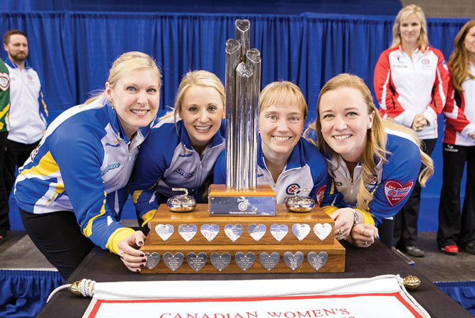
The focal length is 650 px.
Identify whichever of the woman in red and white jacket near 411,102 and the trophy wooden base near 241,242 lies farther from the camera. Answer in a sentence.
Between the woman in red and white jacket near 411,102 and the trophy wooden base near 241,242, the greater distance from the camera belongs to the woman in red and white jacket.
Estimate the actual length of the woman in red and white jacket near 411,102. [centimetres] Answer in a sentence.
The span of the woman in red and white jacket near 411,102 along its longest direction is 150.4 cm.
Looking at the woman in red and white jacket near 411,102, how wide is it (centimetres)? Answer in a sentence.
Edge to edge, the woman in red and white jacket near 411,102 spans 40.6 cm.
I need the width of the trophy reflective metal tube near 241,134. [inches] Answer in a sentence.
From the image, the width of the trophy reflective metal tube near 241,134 is estimated at 4.0 in.
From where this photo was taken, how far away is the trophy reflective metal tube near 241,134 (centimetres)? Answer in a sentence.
From the lens, the trophy reflective metal tube near 241,134 is about 210.0 cm away.
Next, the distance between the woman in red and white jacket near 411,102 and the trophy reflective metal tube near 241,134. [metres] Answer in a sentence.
The real-world distance between the woman in red and white jacket near 411,102 and the trophy reflective metal tube near 241,134 is approximately 2.139 m.
